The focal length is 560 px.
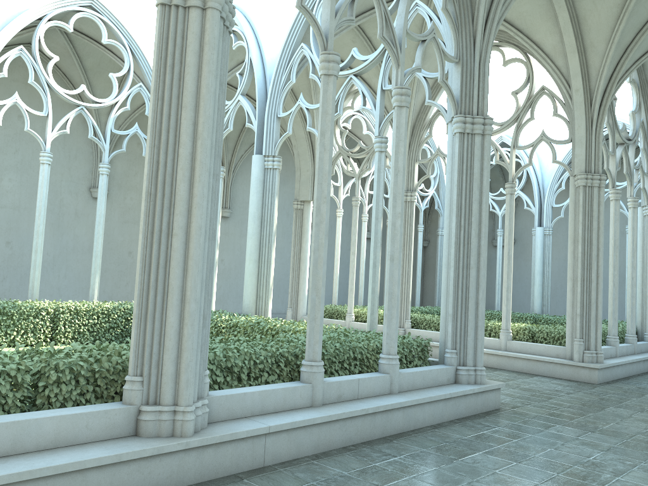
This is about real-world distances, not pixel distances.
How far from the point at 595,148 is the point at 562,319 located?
8980mm

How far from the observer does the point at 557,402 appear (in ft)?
28.0

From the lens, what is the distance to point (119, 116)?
55.8ft

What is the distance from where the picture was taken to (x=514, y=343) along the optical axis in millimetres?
12094

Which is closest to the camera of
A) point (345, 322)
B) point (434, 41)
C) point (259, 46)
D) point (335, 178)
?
point (434, 41)

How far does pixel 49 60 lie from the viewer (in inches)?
628

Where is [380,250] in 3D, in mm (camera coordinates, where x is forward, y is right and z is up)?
(9117, 920, -118)

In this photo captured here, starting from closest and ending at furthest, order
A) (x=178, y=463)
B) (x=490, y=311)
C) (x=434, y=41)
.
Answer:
(x=178, y=463), (x=434, y=41), (x=490, y=311)

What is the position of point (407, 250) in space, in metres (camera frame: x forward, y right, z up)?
(14.29, 2.13, -0.19)

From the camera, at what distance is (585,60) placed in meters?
11.1

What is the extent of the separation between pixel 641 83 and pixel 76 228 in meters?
15.8

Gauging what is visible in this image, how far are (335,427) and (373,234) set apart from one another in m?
4.18

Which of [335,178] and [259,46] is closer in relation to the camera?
[259,46]

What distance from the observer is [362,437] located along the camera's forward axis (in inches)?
228

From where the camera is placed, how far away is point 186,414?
4379mm

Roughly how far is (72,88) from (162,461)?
15.1m

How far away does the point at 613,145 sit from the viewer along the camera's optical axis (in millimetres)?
12618

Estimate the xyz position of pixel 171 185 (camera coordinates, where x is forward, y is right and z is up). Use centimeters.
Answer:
(455, -123, 46)

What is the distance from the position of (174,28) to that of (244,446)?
3.52m

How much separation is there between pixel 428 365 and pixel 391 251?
2.07 meters

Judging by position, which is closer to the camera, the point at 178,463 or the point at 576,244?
the point at 178,463

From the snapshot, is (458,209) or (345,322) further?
(345,322)

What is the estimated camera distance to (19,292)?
1542 centimetres
